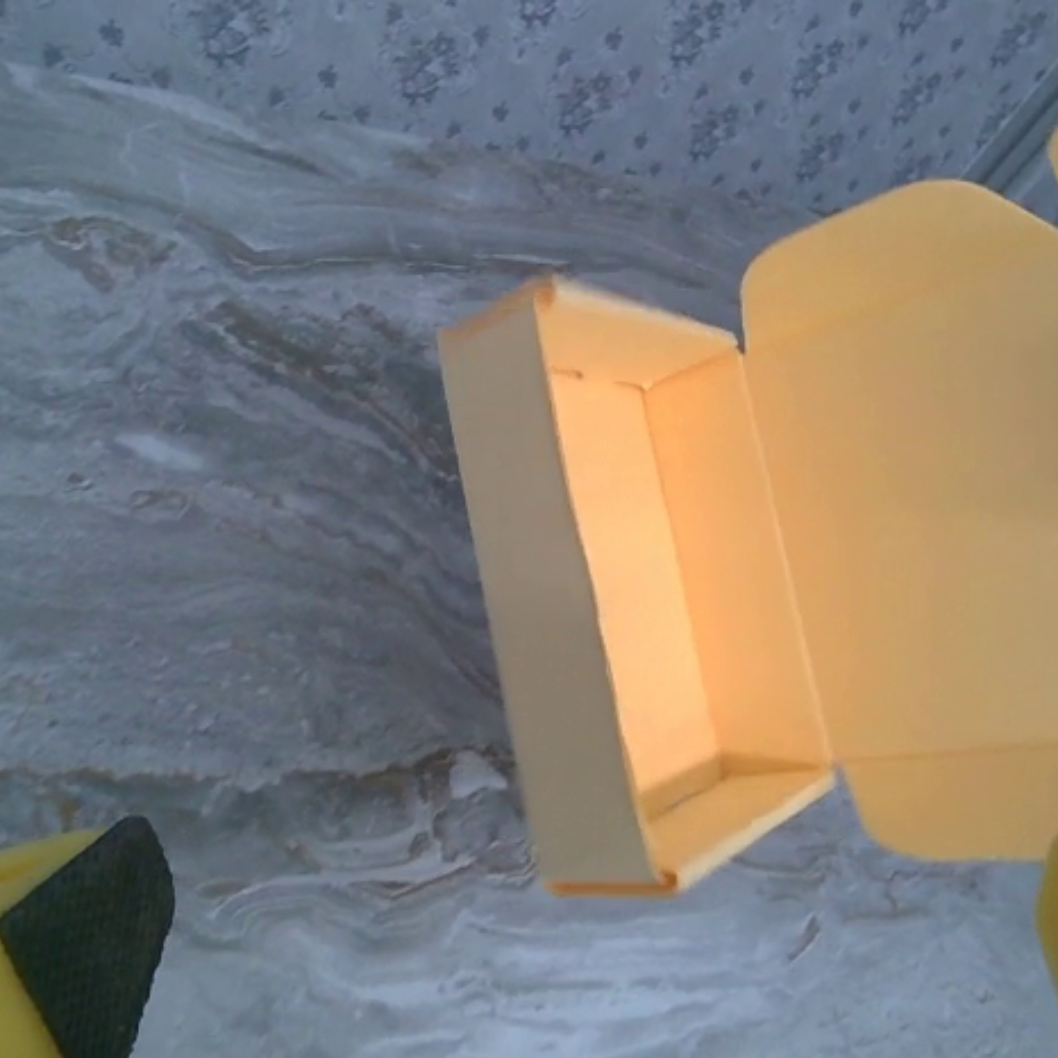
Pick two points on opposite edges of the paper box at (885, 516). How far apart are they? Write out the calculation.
True span ~ 18.9 cm
Endpoints: (846, 211), (929, 857)
Apparent span = sqrt((929 - 846)**2 + (857 - 211)**2) = 651 px
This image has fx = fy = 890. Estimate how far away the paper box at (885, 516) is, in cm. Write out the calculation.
Distance = focal length * true span / apparent span = 890 * 18.9 / 651 = 25.8 cm
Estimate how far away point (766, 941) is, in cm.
34.6
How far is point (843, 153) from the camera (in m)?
0.74
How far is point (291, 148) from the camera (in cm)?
50.3
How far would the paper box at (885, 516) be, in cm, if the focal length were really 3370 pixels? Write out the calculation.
Distance = focal length * true span / apparent span = 3370 * 18.9 / 651 = 97.8 cm
